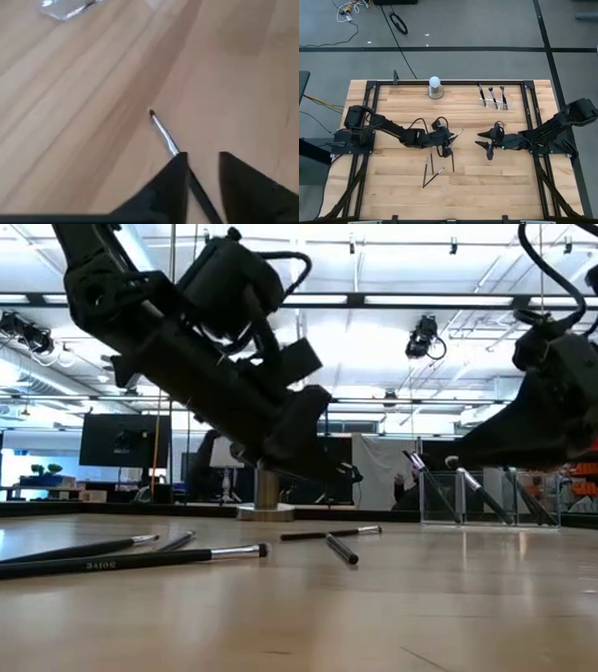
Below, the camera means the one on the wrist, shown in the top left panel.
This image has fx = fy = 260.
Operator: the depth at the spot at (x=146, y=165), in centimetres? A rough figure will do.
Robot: 17 centimetres
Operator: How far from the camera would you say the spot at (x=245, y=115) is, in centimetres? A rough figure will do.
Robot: 18 centimetres
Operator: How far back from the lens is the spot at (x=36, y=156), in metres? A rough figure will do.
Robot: 0.19 metres
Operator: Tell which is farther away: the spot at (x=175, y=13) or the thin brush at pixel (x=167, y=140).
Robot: the spot at (x=175, y=13)
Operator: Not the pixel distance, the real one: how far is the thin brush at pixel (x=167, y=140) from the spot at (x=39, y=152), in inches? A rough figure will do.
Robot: 4 inches
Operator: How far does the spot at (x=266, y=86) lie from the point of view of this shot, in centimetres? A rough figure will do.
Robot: 19 centimetres
